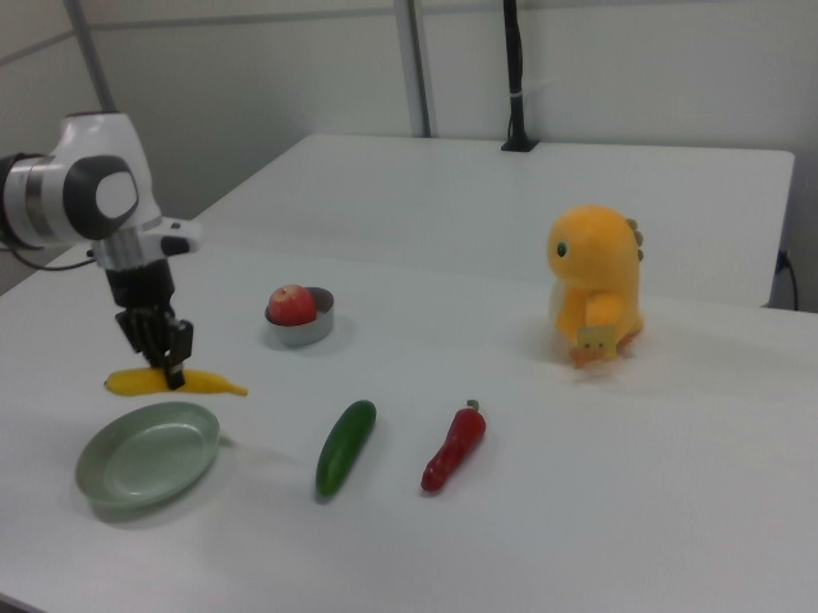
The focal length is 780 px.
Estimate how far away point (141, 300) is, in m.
0.953
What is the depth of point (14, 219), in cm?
81.5
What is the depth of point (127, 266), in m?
0.927
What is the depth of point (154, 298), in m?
0.958
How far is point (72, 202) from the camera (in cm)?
80.1
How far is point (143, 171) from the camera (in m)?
0.917
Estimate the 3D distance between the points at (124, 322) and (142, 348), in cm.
4.2
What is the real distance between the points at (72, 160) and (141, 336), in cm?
26.8
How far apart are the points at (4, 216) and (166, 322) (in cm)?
22.9
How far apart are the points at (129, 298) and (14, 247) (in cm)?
14.5
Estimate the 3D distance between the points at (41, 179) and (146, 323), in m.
0.236
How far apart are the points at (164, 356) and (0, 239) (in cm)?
24.7
